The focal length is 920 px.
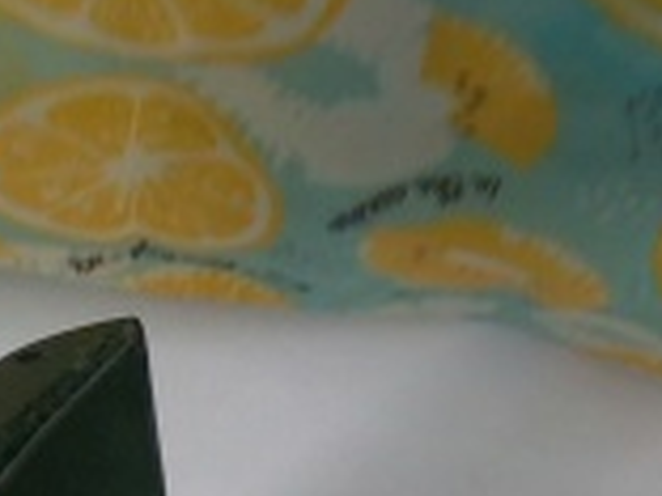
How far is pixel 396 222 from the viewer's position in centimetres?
17.4

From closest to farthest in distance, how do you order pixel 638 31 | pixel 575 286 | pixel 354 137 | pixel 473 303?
pixel 638 31 → pixel 354 137 → pixel 575 286 → pixel 473 303

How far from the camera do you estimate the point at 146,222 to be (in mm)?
185

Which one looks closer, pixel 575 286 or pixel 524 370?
pixel 575 286

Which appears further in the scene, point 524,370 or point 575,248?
point 524,370

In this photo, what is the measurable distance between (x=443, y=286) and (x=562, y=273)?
1.11 inches

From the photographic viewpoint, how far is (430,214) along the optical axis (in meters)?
0.169

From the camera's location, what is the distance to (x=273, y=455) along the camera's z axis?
242 mm

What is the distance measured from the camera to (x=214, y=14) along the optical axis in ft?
0.452

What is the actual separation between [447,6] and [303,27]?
2.2 centimetres

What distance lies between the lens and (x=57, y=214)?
0.188 m

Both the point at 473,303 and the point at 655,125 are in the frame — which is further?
the point at 473,303

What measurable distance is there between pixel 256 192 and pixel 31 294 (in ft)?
0.306

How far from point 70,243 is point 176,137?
0.152ft

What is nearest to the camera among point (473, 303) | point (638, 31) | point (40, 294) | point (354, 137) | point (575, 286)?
point (638, 31)

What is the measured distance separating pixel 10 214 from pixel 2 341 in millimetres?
58

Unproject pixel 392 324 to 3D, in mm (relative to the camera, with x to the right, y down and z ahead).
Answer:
(18, 21, 254)

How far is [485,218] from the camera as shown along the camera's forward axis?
0.546 ft

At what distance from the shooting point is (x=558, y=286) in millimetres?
183

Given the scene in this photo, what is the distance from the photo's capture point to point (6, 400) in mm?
79

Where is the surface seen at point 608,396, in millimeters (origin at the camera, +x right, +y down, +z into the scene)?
(82, 44, 260)

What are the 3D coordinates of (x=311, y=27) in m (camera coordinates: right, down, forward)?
(-0.002, -0.031, 0.136)

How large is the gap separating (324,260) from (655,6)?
0.093 meters
